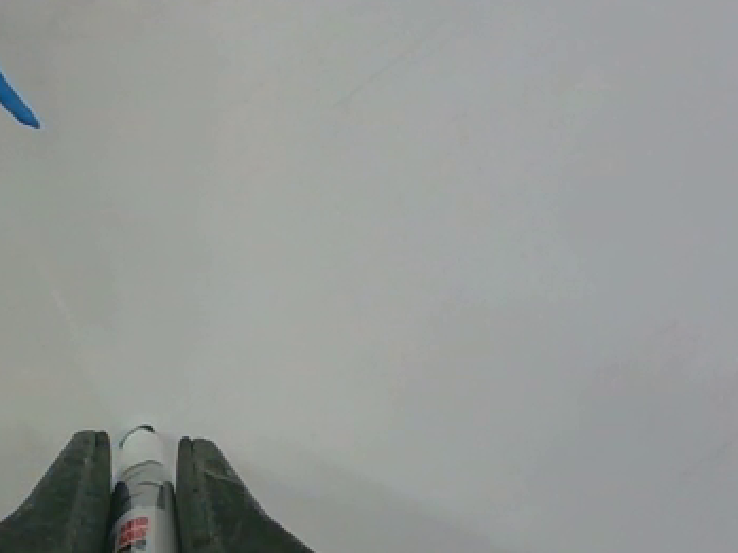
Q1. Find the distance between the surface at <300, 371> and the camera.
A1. Approx. 0.192 meters

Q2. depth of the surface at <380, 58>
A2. Approx. 0.177 meters

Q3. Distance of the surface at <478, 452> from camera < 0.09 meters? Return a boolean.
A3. False

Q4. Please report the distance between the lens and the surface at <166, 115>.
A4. Approx. 0.161 meters

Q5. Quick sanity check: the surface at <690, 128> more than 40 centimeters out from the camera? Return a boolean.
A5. False

